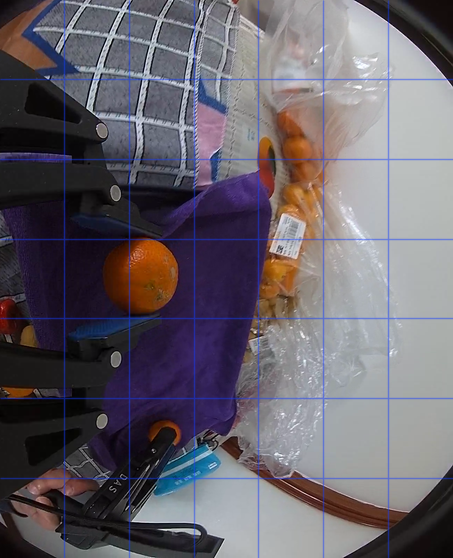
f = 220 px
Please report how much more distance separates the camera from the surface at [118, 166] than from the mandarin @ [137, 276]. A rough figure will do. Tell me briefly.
About 3 cm further away.
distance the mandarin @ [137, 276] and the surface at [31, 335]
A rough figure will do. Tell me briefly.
10 cm
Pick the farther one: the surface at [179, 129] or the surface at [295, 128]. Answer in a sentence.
The surface at [295, 128], it's more distant.
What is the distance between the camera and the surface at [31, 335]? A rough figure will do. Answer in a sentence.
It's roughly 10 cm from the lens.
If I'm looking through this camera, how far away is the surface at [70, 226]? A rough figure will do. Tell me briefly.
Depth: 11 cm.
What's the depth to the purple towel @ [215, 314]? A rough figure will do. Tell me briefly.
Looks like 24 cm.
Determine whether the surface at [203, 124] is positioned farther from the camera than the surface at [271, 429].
no
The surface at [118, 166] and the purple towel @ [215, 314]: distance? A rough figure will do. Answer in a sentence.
They're about 18 cm apart.
